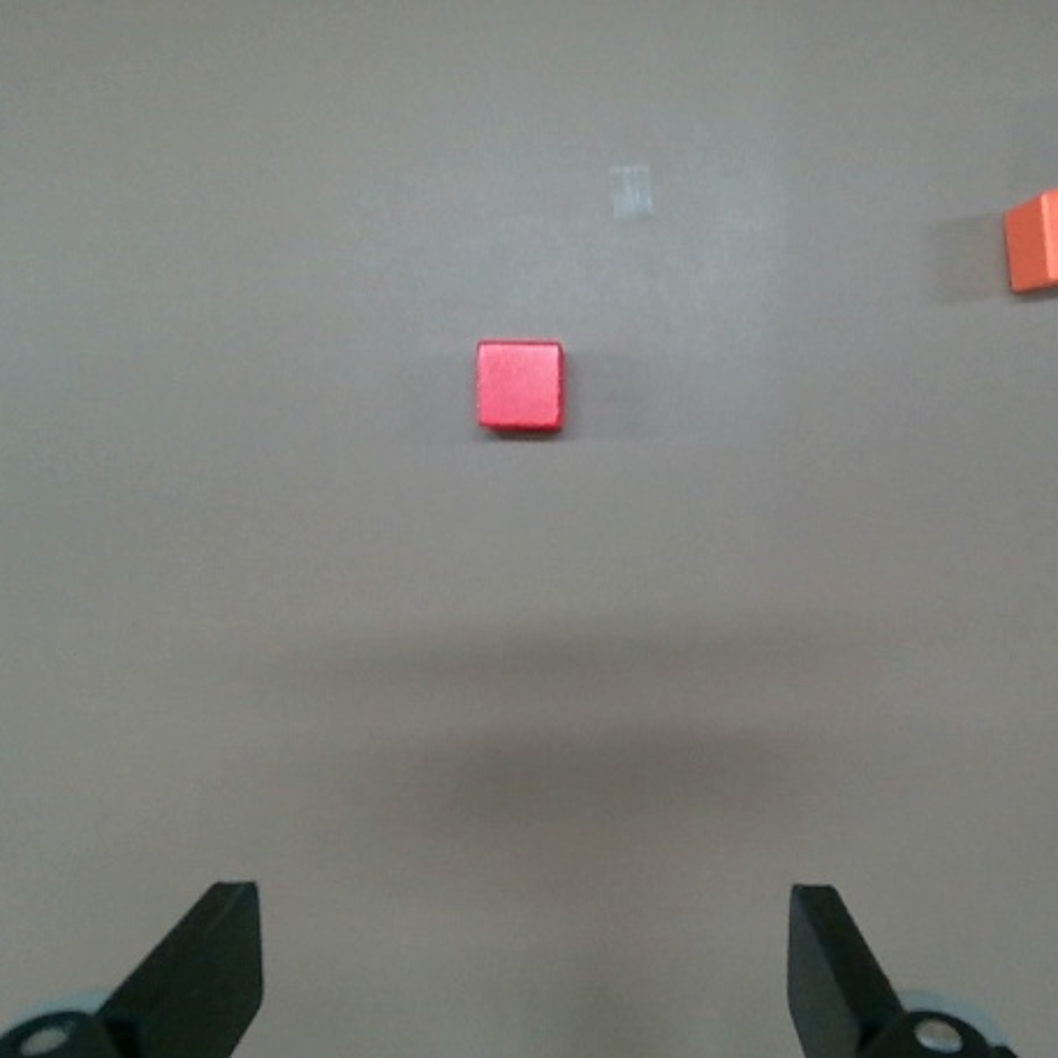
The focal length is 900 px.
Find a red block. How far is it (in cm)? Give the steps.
Position in the image: (517, 371)
Edges: (519, 341), (519, 431)
Span in pixels = 431 - 341 = 90 px
Physical span ≈ 5.1 cm
Distance from the camera = focal length × physical span / span in pixels = 900 × 5.1 / 90 = 51.0 cm
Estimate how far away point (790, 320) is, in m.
0.556
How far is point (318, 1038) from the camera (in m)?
0.638
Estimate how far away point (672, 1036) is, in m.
0.637
